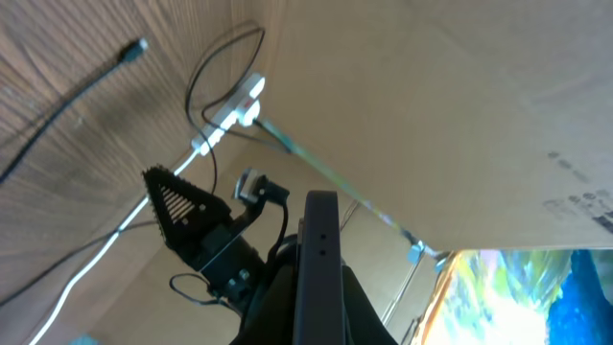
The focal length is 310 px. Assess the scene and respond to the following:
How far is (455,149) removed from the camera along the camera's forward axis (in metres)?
0.615

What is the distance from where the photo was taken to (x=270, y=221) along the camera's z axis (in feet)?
3.398

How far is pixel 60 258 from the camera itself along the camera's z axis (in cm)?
43.9

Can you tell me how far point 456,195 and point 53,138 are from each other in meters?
0.747

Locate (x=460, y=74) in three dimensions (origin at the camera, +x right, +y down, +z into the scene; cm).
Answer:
(23.7, -15.1, 47.5)

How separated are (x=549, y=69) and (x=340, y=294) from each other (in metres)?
0.473

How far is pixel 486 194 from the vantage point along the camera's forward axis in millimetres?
668

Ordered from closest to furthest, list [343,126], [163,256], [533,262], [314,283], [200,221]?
[314,283] → [200,221] → [343,126] → [163,256] → [533,262]

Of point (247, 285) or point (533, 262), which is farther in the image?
point (533, 262)

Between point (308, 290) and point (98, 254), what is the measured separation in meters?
0.612

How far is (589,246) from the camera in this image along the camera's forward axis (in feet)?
1.992

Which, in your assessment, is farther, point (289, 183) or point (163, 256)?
point (289, 183)

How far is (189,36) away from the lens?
36.5 cm

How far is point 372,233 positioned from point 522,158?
0.651 m

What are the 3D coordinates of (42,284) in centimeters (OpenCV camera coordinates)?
(-37.7, 16.0, 44.0)

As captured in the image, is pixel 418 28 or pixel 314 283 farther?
pixel 418 28

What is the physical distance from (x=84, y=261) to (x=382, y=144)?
0.642m

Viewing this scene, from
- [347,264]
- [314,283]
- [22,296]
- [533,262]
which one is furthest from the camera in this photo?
[533,262]

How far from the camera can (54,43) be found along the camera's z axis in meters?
0.223

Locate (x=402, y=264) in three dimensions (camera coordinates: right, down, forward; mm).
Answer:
(345, 333, 1119)

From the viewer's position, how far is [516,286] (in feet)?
3.948

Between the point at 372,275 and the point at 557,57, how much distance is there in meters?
0.869

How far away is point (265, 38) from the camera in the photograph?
57.9 cm
